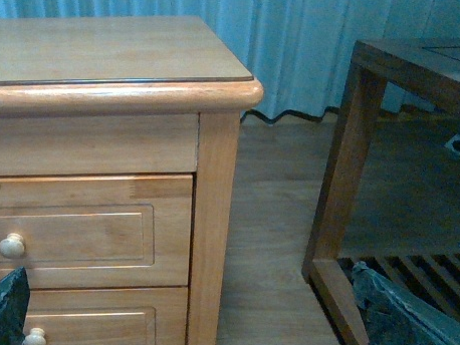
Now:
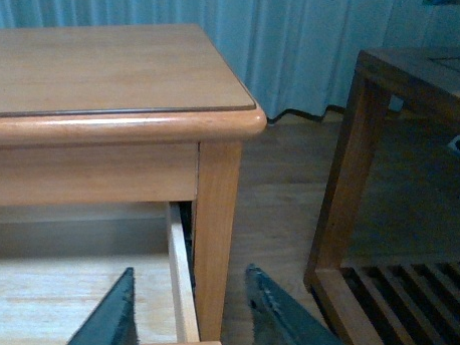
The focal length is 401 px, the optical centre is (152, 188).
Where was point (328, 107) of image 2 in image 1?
[327, 109]
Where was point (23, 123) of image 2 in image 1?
[31, 91]
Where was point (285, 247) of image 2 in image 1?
[283, 239]
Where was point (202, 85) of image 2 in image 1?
[202, 62]
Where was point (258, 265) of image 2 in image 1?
[257, 256]
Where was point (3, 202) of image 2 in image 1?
[10, 171]
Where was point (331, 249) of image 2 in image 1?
[329, 238]
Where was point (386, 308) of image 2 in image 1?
hidden
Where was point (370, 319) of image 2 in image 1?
hidden
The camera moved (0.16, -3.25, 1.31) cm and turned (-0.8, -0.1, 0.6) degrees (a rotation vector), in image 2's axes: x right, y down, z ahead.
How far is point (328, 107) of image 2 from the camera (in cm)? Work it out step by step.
In image 1: (327, 109)
Lens distortion: small
Without the rotation = (327, 109) rotated by (0.8, 0.1, -0.6) degrees = (327, 101)
Disparity in y = 101 - 107 = -6 px, too small to triangulate
Depth ~ 159.6 cm
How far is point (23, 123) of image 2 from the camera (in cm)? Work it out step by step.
In image 1: (31, 91)
Lens distortion: small
Without the rotation = (31, 91) rotated by (0.8, 0.1, -0.6) degrees = (30, 86)
Disparity in y = 86 - 123 = -37 px
Pixels from centre = 86 - 188 = -102 px
Depth = (focal length * move down - pixels from centre * move ahead) / disparity = (401 * (-3.25) - (-102) * 1.31) / (-37) = (-1303.25 - (-133.62)) / (-37) = -1169.63 / (-37) = 31.6 cm
